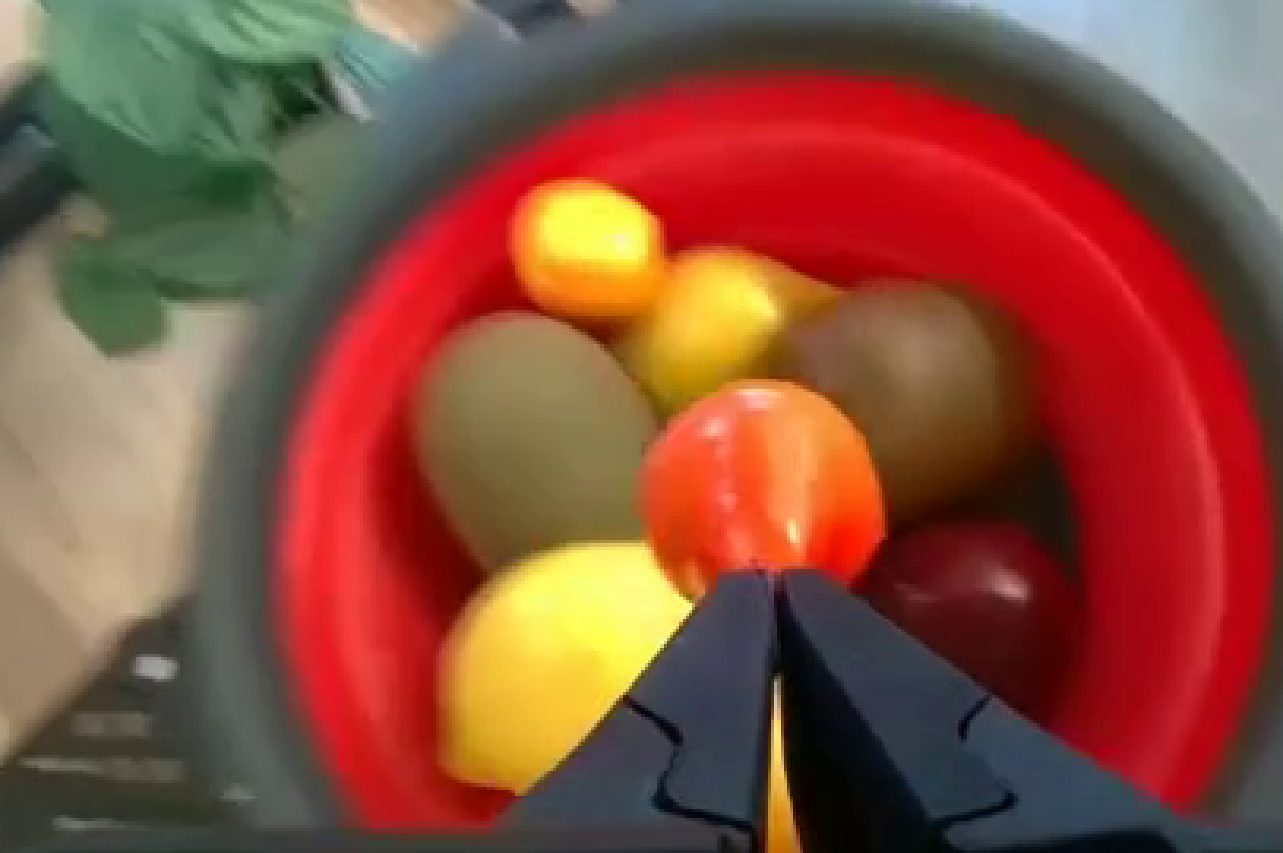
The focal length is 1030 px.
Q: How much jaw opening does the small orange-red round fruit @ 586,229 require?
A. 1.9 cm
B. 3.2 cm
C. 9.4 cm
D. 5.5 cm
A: B
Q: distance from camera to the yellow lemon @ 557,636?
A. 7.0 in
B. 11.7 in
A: A
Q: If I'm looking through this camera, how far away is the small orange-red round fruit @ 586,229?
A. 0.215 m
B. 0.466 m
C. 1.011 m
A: A
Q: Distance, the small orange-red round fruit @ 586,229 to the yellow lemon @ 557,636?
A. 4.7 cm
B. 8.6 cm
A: B
